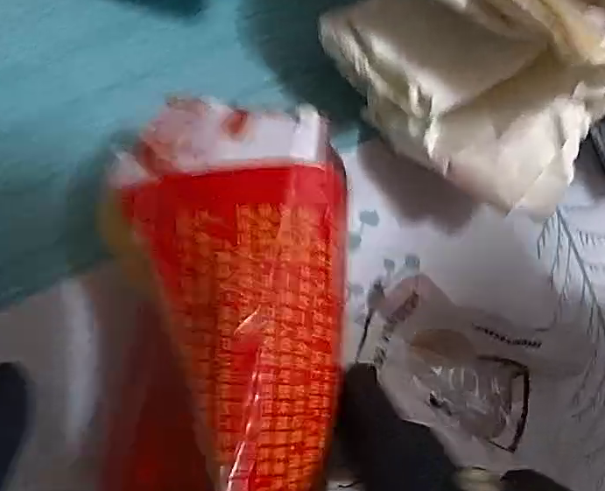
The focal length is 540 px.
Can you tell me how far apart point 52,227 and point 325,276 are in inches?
2.52

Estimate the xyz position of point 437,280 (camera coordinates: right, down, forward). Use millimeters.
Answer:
(36, 9, 141)

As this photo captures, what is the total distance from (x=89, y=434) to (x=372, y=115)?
10.5 cm

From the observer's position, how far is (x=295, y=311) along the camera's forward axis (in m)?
0.092

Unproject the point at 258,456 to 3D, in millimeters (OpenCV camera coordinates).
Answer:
(-6, 35, 85)

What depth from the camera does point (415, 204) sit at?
0.468 ft

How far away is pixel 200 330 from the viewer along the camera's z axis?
8.9 centimetres

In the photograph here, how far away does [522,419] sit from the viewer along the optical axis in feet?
0.471

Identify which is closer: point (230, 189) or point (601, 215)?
point (230, 189)

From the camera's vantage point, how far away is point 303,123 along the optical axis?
101mm

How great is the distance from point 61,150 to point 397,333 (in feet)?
0.310

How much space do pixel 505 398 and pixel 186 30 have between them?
13.4cm

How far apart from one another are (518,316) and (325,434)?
0.081m

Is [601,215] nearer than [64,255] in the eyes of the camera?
No

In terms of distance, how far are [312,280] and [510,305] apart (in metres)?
0.080

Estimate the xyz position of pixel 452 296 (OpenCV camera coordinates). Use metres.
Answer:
(0.041, 0.013, 0.142)

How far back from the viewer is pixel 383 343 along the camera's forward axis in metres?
0.133

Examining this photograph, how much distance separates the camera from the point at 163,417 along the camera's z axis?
0.092 metres

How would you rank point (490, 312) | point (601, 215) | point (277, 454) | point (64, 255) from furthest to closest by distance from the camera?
point (601, 215) → point (490, 312) → point (64, 255) → point (277, 454)

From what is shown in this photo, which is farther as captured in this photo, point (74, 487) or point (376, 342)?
point (376, 342)

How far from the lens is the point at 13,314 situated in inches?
4.25

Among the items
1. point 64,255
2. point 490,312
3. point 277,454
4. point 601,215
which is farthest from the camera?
point 601,215

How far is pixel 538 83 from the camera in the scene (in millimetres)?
122
